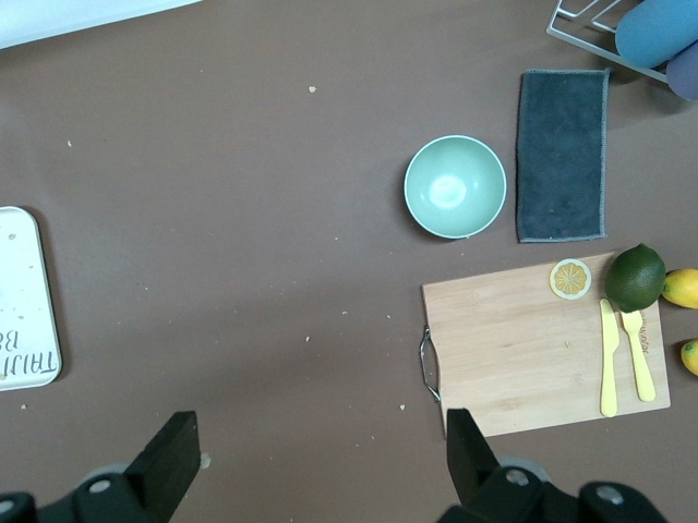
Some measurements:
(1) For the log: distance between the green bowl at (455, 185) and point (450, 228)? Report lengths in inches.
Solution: approx. 2.4 inches
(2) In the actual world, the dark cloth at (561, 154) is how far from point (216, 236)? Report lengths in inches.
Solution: approx. 19.7 inches
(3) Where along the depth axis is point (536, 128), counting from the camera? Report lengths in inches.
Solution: approx. 23.0 inches
